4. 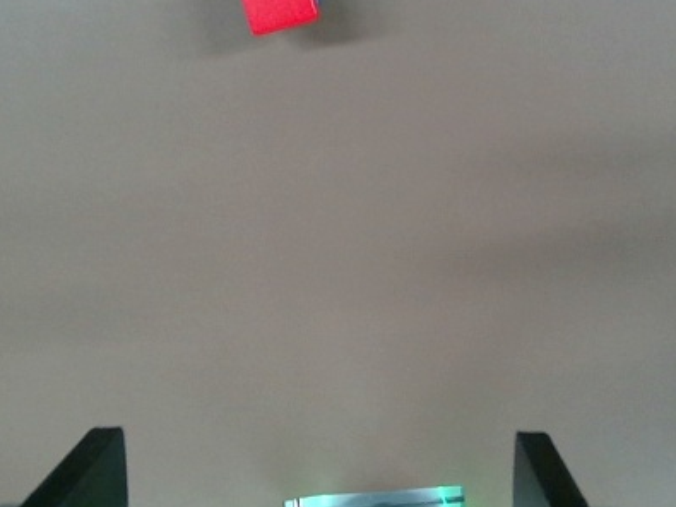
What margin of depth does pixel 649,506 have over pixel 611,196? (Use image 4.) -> 131 millimetres
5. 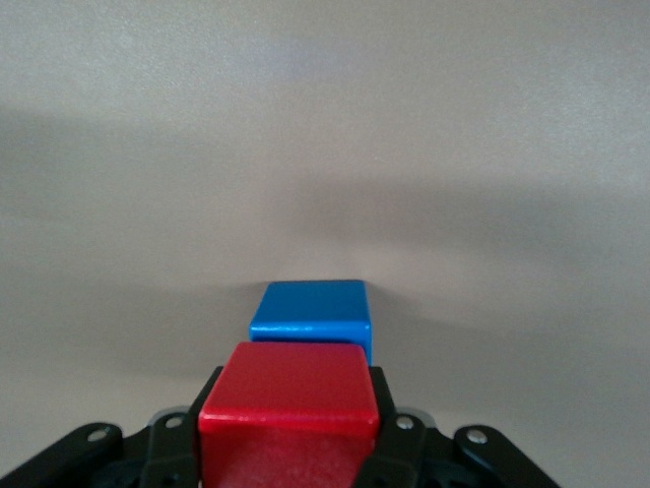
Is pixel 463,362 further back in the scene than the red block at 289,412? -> yes
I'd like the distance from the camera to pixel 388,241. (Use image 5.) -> 192 millimetres
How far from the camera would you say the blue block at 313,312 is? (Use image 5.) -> 164 millimetres
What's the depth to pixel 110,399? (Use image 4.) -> 686 millimetres
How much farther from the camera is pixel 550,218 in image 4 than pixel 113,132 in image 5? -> 436 millimetres
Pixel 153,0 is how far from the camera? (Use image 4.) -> 547 millimetres
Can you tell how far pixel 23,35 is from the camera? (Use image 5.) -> 171 millimetres
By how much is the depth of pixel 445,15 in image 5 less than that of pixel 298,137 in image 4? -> 424 millimetres
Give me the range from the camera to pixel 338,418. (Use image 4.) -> 695 millimetres
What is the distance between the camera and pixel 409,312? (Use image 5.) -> 202 millimetres
